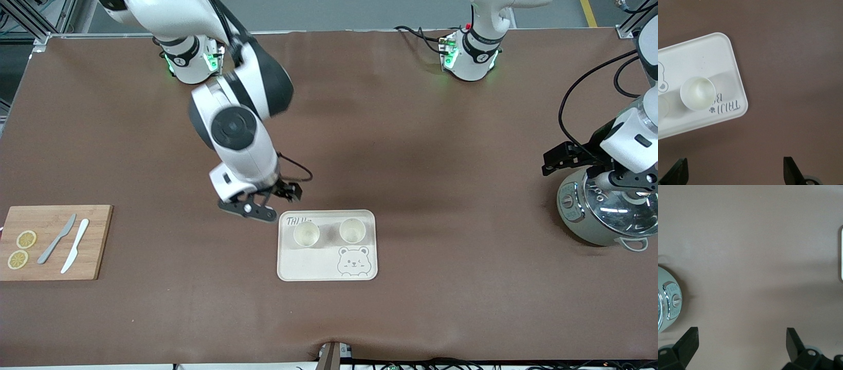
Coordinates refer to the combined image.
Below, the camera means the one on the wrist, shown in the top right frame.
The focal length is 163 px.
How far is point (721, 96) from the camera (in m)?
0.431
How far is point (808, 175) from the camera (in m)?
0.470
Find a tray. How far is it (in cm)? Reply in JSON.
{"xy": [712, 55], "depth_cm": 41.5}
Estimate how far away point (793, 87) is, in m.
0.434
